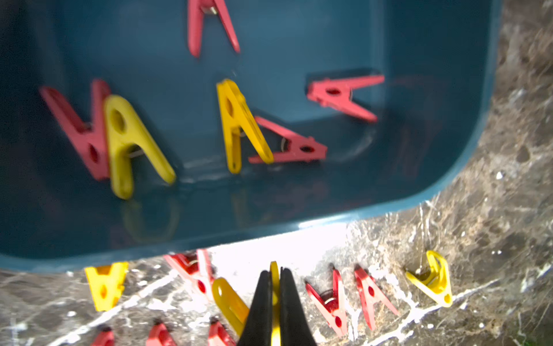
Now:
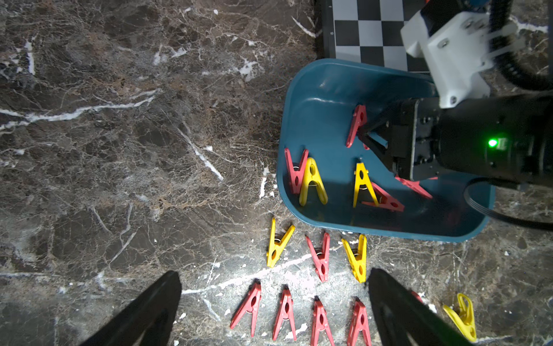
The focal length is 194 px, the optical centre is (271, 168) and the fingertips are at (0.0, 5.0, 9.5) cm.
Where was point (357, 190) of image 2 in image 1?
[228, 141]
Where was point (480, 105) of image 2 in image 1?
out of view
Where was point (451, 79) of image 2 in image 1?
out of view
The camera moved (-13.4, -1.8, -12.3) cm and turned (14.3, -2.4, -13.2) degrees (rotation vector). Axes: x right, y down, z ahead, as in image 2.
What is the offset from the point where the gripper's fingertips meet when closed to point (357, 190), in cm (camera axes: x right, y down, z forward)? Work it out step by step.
In image 1: (228, 141)
Lens distortion: small
Corrected for the turn = (228, 141) rotated by (-14.3, 2.4, 13.2) degrees = (238, 181)
Disparity in x = 238 − 357 = -119 px
Pixels from centre = 238 − 271 = -33 px
Depth = (focal length × move right − pixels from centre × move ahead) / disparity = (194 × (-13.4) − (-33) × (-12.3)) / (-119) = (-2599.6 − 405.9) / (-119) = -3005.5 / (-119) = 25.3 cm
Right of the camera = (x − centre x) × depth / focal length = (357 − 271) × 25.3 / 194 = 11.2 cm
Down from the camera = (y − centre y) × depth / focal length = (190 − 168) × 25.3 / 194 = 2.9 cm
From the fingertips = (right, down, depth) − fingertips = (11.2, 2.9, 25.3) − (0.0, 5.0, 9.5) = (11.2, -2.1, 15.8) cm
Between the fingers? no
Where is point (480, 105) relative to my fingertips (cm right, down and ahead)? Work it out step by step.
In image 1: out of view, so can't triangulate
Depth by eye ≈ 14.4 cm
Right of the camera ≈ 15.6 cm
Down from the camera ≈ -4.4 cm
From the fingertips = (right, down, depth) − fingertips = (15.6, -4.4, 14.4) − (0.0, 5.0, 9.5) = (15.6, -9.4, 4.9) cm
Between the fingers? no
